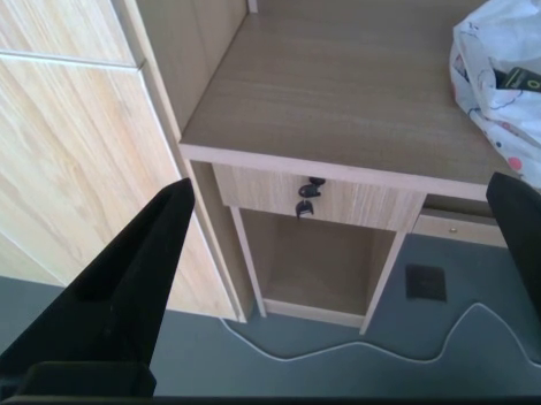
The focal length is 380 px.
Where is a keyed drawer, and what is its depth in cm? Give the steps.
Position in the image: (356, 204)
Endpoints: (217, 183), (418, 213)
Span in pixels = √((418 − 217)² + (213 − 183)²) = 203 px
Real span ≈ 28.4 cm
Distance from the camera = focal length × real span ÷ span in pixels = 380 × 28.4 ÷ 203 = 53.2 cm
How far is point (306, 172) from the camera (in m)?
0.472
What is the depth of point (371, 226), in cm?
57.4
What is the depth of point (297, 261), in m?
0.987
